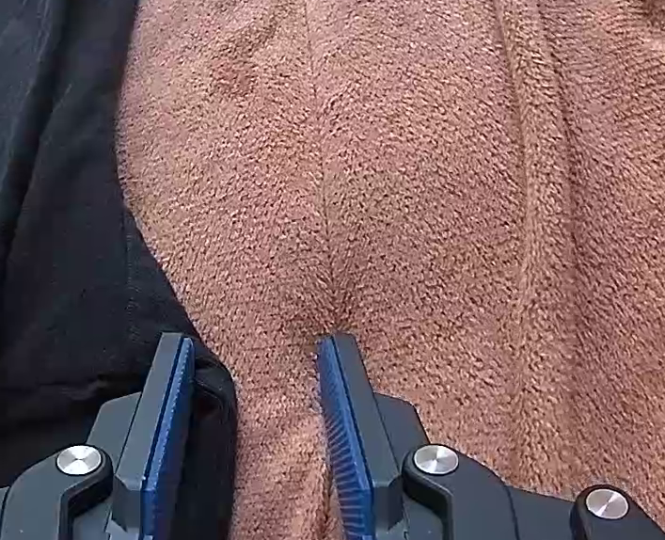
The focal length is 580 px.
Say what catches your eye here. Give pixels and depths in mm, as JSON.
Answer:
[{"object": "salmon-pink fleece blanket", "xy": [640, 134], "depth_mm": 110}]

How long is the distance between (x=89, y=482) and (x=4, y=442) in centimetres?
8.5

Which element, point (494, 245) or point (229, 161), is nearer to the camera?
point (494, 245)

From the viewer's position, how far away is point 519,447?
104mm

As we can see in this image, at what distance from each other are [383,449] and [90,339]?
3.24 inches

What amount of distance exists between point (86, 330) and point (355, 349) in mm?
68

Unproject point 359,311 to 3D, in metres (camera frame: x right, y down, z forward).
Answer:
(0.006, 0.009, 0.126)

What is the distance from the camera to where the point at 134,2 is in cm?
18.2

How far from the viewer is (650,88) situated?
0.365 ft

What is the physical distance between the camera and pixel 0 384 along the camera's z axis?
14.2 centimetres

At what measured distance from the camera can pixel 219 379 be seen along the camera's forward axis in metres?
0.128

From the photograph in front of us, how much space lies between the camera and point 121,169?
164mm

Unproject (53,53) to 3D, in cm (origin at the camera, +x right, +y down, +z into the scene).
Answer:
(-9.3, -7.2, 17.6)

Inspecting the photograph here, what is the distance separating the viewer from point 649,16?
0.118 metres

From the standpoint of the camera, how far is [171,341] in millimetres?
113

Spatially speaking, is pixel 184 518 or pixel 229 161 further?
pixel 229 161
